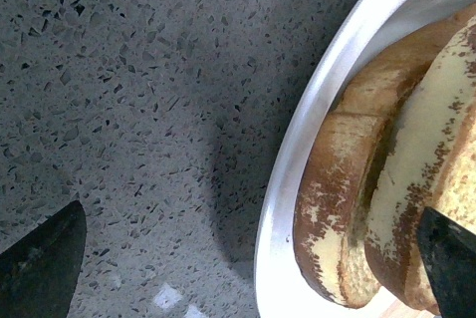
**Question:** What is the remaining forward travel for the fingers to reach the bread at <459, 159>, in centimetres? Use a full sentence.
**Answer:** To be level with the bread at <459, 159>, the gripper must still advance 1.0 cm.

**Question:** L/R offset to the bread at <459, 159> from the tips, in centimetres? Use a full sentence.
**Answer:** The left/right gap between the gripper fingers and the bread at <459, 159> measures 5.5 cm right.

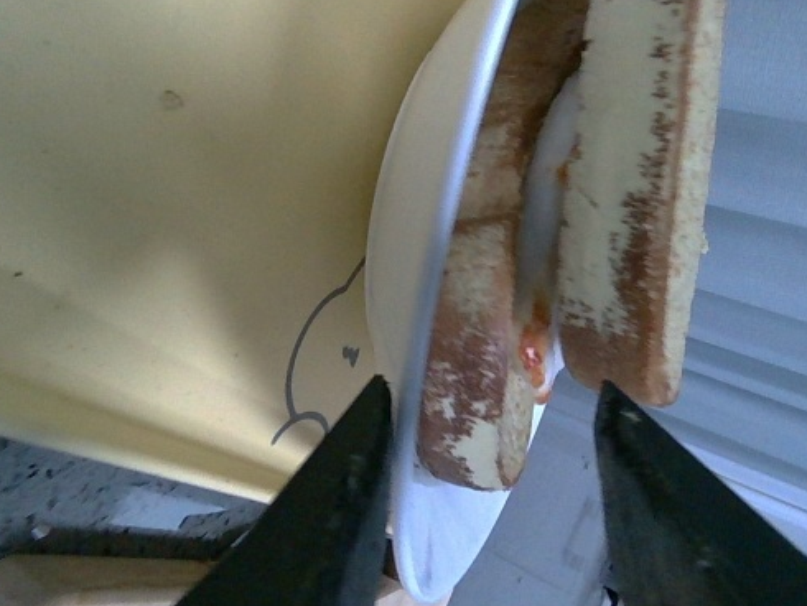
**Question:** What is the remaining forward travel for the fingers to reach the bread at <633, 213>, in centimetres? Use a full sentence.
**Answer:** To be level with the bread at <633, 213>, the gripper must still advance 1.2 cm.

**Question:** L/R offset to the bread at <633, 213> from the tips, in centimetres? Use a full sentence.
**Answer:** The left/right gap between the gripper fingers and the bread at <633, 213> measures 2.1 cm right.

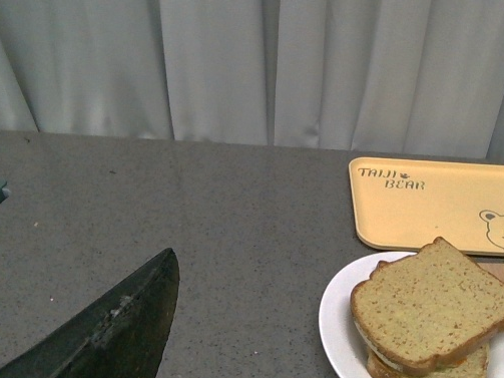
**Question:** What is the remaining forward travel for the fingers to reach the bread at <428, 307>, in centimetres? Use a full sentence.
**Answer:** To be level with the bread at <428, 307>, the gripper must still advance 18.1 cm.

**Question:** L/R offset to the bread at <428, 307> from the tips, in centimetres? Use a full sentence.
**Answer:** The left/right gap between the gripper fingers and the bread at <428, 307> measures 10.1 cm right.

